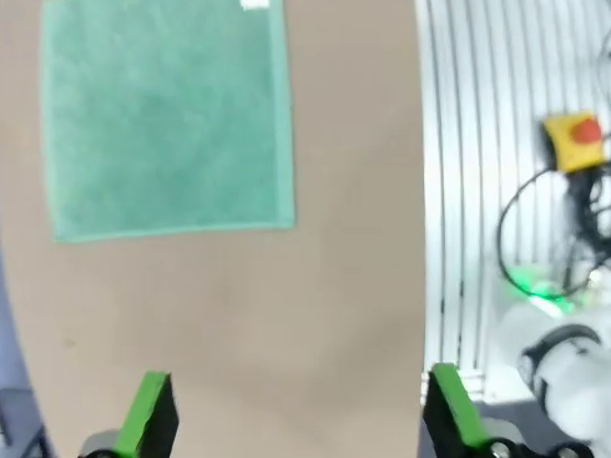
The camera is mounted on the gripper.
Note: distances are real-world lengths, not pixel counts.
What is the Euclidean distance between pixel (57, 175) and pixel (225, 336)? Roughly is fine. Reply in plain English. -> It's about 31cm.
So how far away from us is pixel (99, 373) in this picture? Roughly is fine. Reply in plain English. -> 59cm from the camera.
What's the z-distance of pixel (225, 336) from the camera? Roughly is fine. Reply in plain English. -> It's 56cm away.
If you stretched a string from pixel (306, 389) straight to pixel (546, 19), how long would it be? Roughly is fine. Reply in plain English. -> Just about 66cm.
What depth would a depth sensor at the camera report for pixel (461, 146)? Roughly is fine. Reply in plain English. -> Roughly 63cm from the viewpoint.
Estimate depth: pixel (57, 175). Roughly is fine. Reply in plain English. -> Around 54cm.
